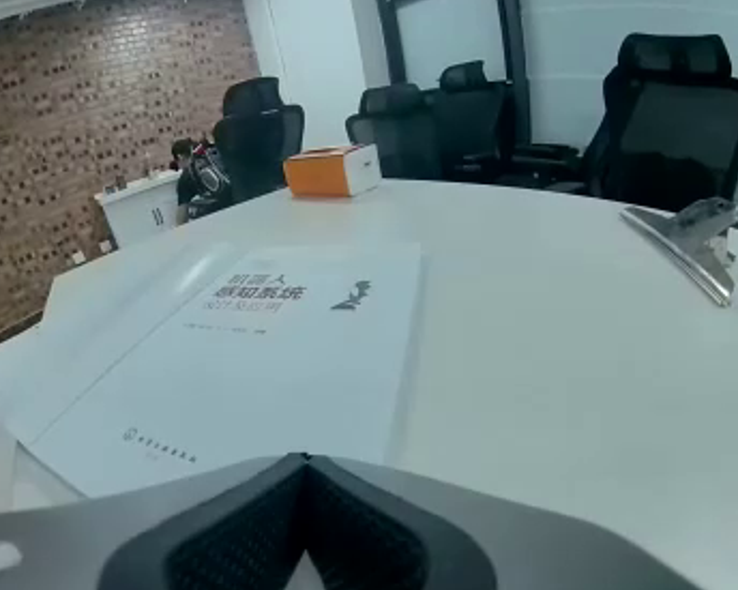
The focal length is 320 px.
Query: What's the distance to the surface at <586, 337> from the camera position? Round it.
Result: about 0.17 m
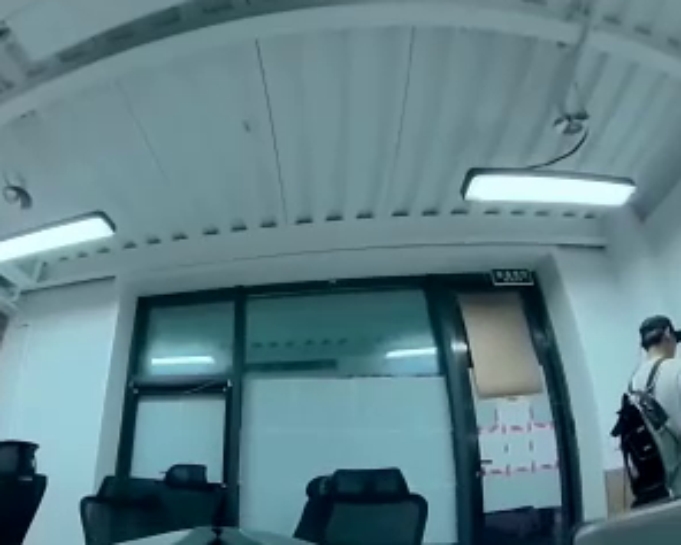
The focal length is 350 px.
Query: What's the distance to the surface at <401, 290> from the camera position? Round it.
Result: about 3.00 m
